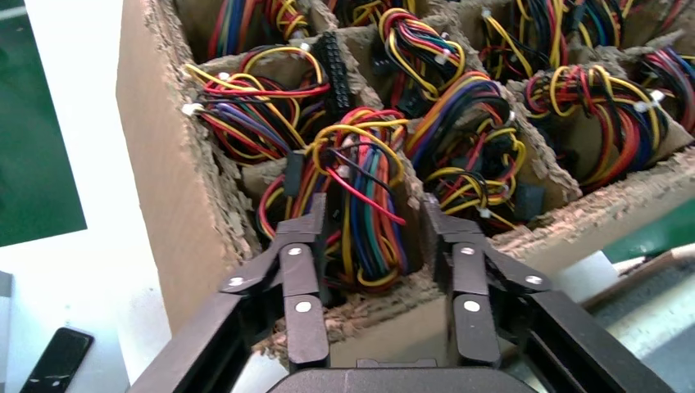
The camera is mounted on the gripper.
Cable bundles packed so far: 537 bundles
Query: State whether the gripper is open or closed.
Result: The gripper is open, with a gap between its two fingers.
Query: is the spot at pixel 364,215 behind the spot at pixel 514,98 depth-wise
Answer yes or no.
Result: no
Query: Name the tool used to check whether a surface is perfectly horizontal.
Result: A spirit level
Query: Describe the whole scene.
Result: A dark two-fingered gripper reaches toward a worn cardboard box divided into compartments. The compartments hold bundles of red, yellow, black and blue wires, some with black connectors. To the left are a white surface, a green area and a small black object.
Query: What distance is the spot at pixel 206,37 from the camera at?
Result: 10.6 in
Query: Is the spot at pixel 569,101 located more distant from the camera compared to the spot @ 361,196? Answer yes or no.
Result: yes
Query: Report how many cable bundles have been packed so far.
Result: 537 cable bundles have been packed so far.
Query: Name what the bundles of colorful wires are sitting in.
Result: A cardboard box with dividers
